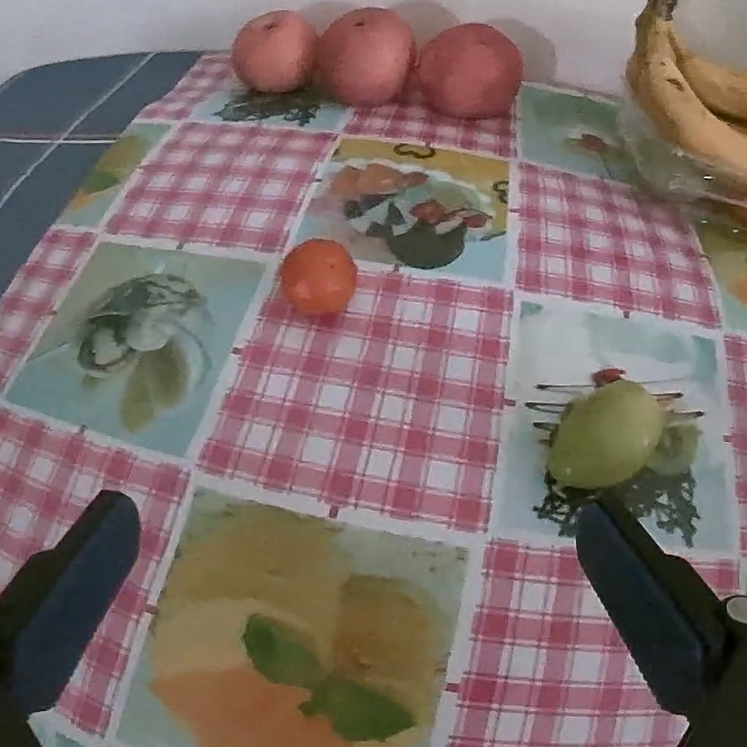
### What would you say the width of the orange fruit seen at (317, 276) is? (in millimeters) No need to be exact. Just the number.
37

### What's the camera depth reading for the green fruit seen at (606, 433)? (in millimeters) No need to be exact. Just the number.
184

